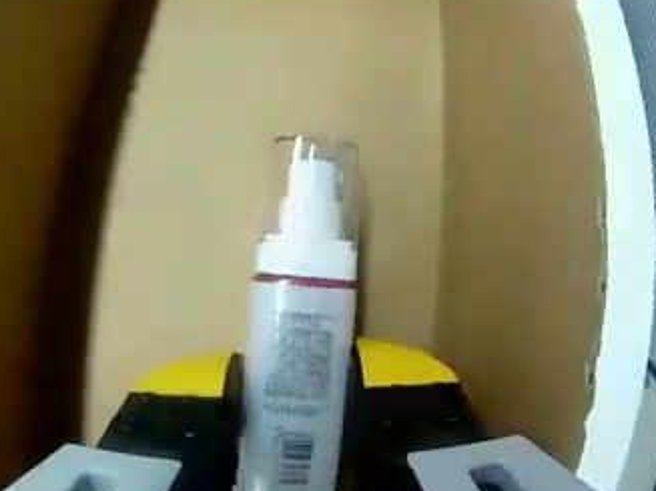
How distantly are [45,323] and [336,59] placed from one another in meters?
0.154

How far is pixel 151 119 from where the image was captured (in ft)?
0.480

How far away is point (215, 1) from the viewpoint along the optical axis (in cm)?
15.3

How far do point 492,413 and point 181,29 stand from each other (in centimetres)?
17.6

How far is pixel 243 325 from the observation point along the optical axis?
0.478 feet

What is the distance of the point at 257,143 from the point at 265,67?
0.032m

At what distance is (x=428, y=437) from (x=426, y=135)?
0.393ft

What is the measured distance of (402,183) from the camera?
0.517 ft

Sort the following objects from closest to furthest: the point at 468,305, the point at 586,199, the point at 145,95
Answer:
the point at 586,199, the point at 468,305, the point at 145,95

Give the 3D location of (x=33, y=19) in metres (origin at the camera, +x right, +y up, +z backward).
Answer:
(-0.091, 0.066, -0.093)

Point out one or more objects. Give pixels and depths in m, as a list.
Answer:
- bottle [299, 365]: 0.104 m

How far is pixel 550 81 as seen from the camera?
0.086m

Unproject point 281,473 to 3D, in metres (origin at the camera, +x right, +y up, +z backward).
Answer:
(-0.011, -0.061, -0.101)

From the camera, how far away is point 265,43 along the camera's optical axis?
15.4cm

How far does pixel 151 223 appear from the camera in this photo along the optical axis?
144mm

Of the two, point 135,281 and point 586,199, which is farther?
point 135,281

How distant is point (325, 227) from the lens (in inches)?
4.47

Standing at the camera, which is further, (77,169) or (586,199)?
(77,169)
